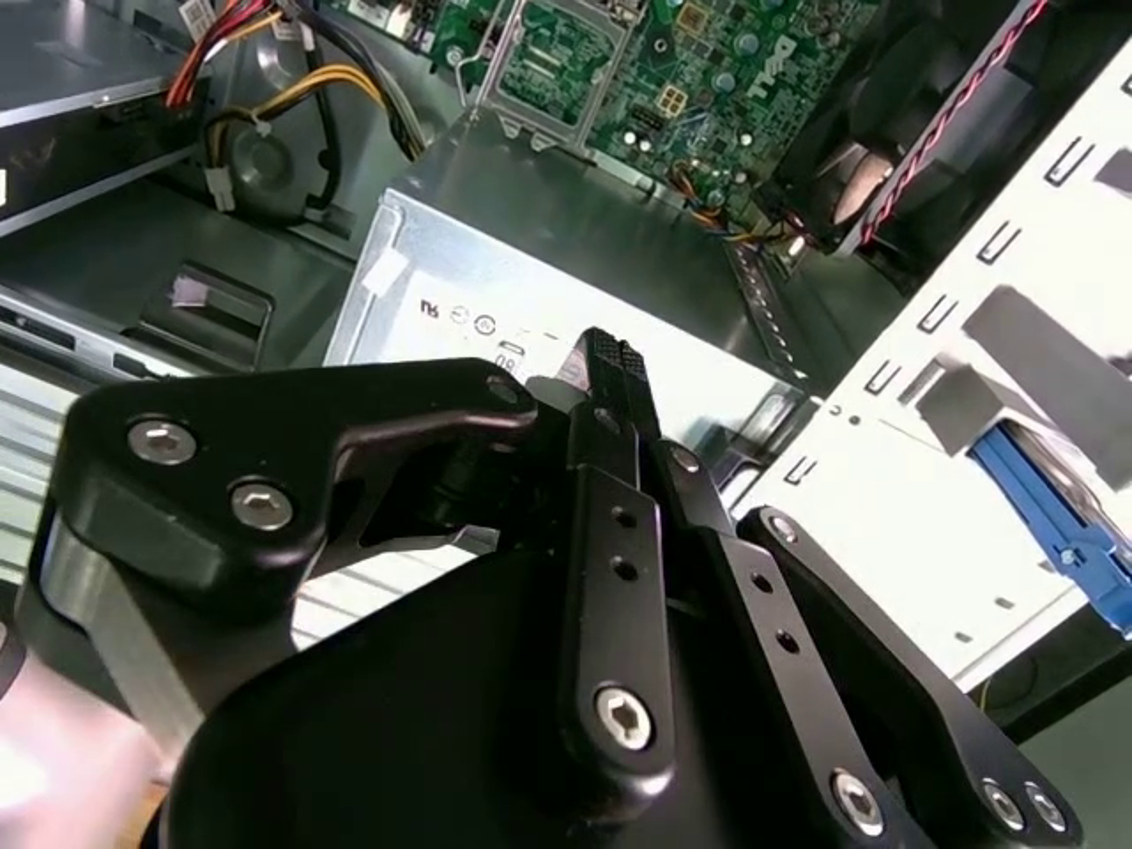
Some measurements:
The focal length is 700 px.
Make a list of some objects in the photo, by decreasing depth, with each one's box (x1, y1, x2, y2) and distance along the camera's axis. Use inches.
green circuit board: [589, 0, 879, 226]; 11.7 in
blue plastic drive bracket: [969, 424, 1132, 639]; 11.2 in
black computer fan: [761, 0, 1132, 281]; 7.5 in

